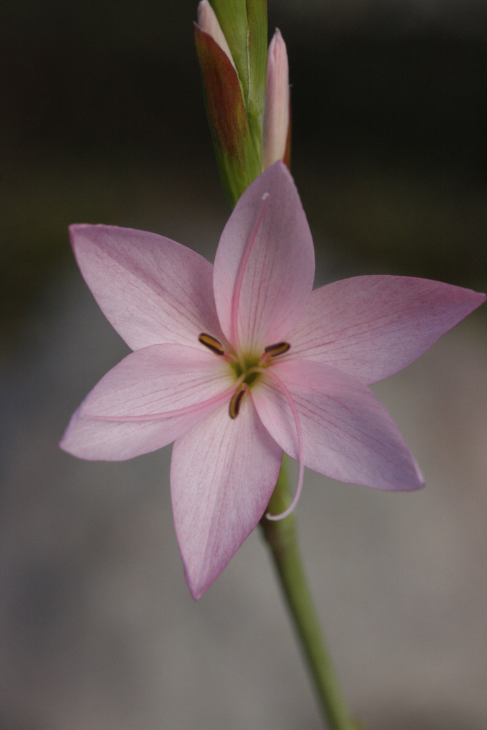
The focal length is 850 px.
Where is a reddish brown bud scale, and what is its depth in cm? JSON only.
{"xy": [222, 94], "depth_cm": 10.9}
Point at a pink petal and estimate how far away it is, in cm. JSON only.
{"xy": [220, 490], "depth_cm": 11.1}
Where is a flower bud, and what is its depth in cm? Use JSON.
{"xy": [276, 106], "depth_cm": 11.6}
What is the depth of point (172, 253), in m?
0.11
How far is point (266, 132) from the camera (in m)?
0.12
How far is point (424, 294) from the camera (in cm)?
10.7
